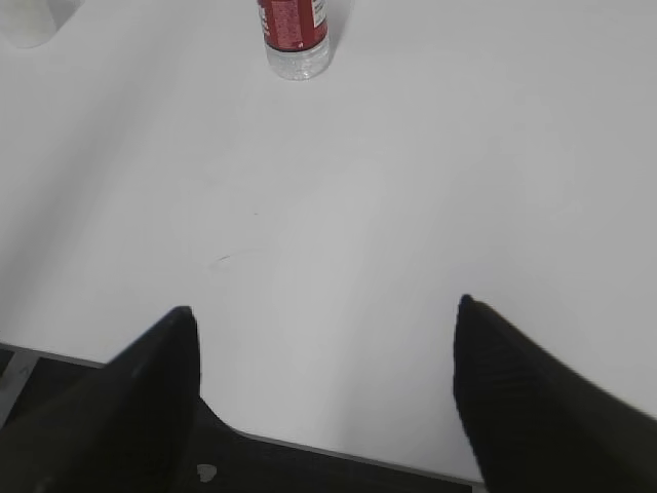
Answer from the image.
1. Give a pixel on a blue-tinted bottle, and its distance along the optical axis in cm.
Not in view.
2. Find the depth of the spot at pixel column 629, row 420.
7.3 cm.
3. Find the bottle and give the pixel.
column 295, row 36
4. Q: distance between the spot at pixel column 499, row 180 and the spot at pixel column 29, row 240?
37.9 cm.
